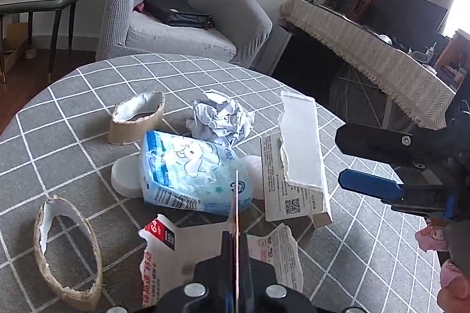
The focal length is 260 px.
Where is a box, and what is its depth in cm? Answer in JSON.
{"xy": [292, 161], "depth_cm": 14.6}
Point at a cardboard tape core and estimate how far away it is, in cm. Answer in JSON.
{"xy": [84, 300], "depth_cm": 8.9}
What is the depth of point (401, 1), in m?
1.028
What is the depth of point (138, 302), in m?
0.114
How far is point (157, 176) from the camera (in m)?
0.146
